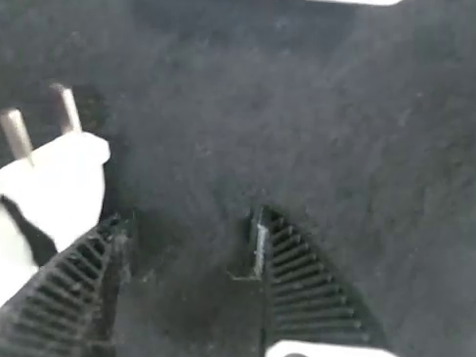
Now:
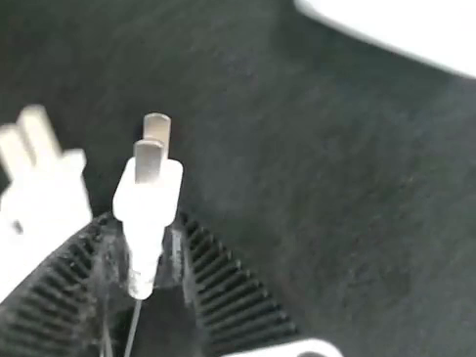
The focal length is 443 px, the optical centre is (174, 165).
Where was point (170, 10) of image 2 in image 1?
[14, 19]
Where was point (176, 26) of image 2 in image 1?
[27, 33]
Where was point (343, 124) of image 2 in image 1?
[242, 84]
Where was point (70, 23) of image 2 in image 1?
out of view
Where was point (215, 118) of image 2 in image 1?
[103, 114]
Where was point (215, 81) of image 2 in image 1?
[88, 77]
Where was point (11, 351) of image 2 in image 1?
on the gripper
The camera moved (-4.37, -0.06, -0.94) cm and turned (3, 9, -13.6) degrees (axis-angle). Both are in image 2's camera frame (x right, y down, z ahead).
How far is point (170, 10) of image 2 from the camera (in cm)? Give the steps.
Match in image 1: (14, 19)
Lens distortion: small
Without the rotation = (14, 19) rotated by (-3, -9, 13.6) degrees = (-26, -8)
Parallax in x = -26 - 170 = -196 px
Pixels from centre = -26 - 174 = -200 px
Depth = (focal length * move right - pixels from centre * move ahead) / parallax = (443 * (-4.37) - (-200) * (-0.94)) / (-196) = (-1935.91 - 188) / (-196) = -2123.91 / (-196) = 10.8 cm
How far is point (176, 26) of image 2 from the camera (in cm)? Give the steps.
Match in image 1: (27, 33)
Lens distortion: small
Without the rotation = (27, 33) rotated by (-3, -9, 13.6) degrees = (-16, 10)
Parallax in x = -16 - 176 = -192 px
Pixels from centre = -16 - 174 = -190 px
Depth = (focal length * move right - pixels from centre * move ahead) / parallax = (443 * (-4.37) - (-190) * (-0.94)) / (-192) = (-1935.91 - 178.6) / (-192) = -2114.51 / (-192) = 11.0 cm
